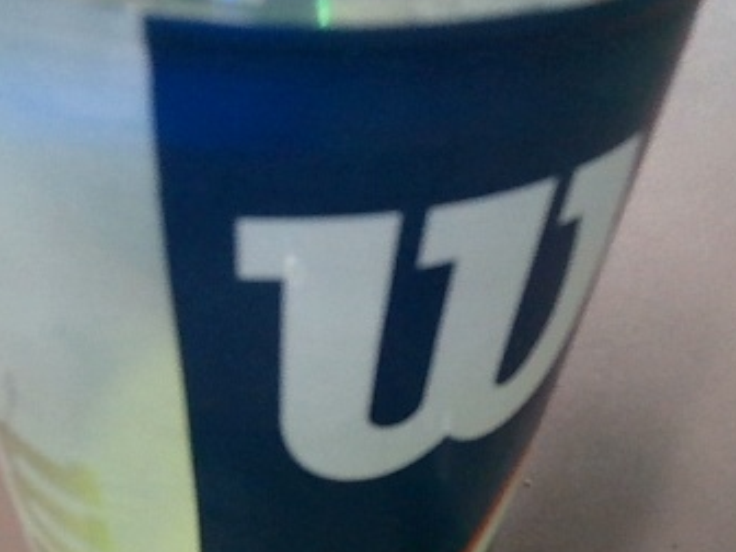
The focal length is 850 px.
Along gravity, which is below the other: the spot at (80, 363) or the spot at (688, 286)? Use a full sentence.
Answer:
The one that's lower is the spot at (688, 286).
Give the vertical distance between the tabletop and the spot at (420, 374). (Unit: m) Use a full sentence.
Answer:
The spot at (420, 374) is 0.16 metres above the tabletop.
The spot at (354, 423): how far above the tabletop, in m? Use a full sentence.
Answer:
Relative to the tabletop, the height of the spot at (354, 423) is 0.15 metres.
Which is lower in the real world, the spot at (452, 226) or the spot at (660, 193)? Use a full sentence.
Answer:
The one that's lower is the spot at (660, 193).
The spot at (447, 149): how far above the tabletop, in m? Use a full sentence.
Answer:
Measured up from the tabletop, the spot at (447, 149) is at 0.18 metres.
